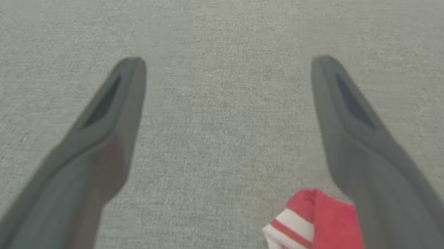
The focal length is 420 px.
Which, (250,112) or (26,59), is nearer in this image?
(250,112)

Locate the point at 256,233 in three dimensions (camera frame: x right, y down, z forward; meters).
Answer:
(0.019, 0.056, 0.234)

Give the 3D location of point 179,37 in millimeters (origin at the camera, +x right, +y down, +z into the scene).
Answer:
(-37, -76, 362)

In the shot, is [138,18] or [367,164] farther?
[138,18]

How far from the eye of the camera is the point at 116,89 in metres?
0.096

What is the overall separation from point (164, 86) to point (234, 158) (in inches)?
3.38

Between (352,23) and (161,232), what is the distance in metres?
0.253

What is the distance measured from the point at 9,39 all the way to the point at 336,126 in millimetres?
363

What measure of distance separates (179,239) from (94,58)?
0.177 m

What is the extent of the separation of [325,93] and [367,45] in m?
0.276

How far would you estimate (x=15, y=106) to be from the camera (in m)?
0.309

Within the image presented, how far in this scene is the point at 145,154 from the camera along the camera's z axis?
10.67 inches

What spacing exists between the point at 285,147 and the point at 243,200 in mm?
46

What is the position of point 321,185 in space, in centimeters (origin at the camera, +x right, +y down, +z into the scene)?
(5.8, 3.5, 25.1)

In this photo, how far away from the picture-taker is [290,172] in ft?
0.846

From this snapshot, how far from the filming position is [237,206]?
0.801 feet

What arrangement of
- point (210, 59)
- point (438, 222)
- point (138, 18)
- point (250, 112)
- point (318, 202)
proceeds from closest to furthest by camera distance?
point (438, 222) → point (318, 202) → point (250, 112) → point (210, 59) → point (138, 18)

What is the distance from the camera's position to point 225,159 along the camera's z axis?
0.872 ft

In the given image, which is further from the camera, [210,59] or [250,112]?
[210,59]

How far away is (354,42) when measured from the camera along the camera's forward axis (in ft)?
1.144

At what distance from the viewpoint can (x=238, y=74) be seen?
0.321 metres

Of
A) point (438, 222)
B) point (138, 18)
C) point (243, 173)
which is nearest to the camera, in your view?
point (438, 222)

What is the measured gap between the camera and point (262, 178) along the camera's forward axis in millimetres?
255
